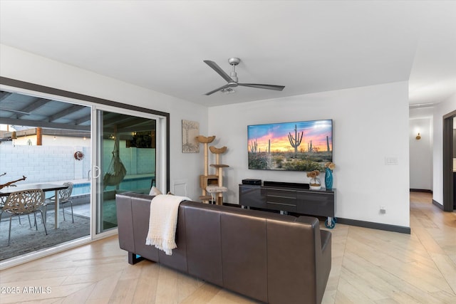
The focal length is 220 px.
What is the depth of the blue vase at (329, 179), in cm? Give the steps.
Edges: (328, 167), (328, 190)
Physical size ≈ 37.8 cm
Apparent size = 190 − 167 = 23 px
Depth = focal length × physical size ÷ apparent size = 220 × 37.8 ÷ 23 = 361.6 cm
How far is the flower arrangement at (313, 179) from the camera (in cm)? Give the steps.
Edges: (314, 170), (314, 189)
Physical size ≈ 33.6 cm
Apparent size = 189 − 170 = 19 px
Depth = focal length × physical size ÷ apparent size = 220 × 33.6 ÷ 19 = 389.1 cm
